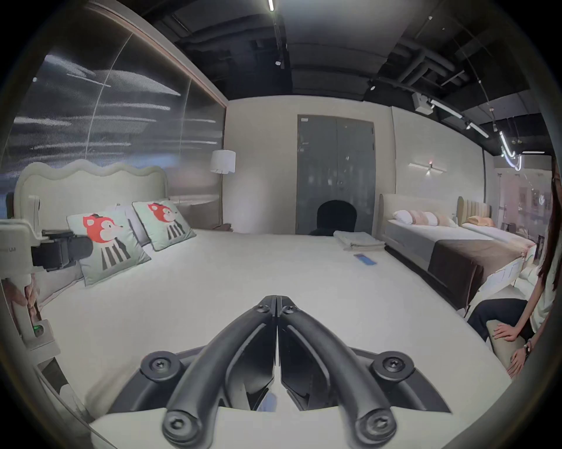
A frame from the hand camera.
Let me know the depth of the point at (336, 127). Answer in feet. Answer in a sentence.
The camera is separated from the point at (336, 127) by 8.3 ft.
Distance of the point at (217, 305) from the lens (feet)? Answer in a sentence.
Along the camera's viewing axis, the point at (217, 305) is 1.5 ft out.
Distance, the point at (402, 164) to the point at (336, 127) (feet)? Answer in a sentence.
The point at (402, 164) and the point at (336, 127) are 4.7 ft apart.
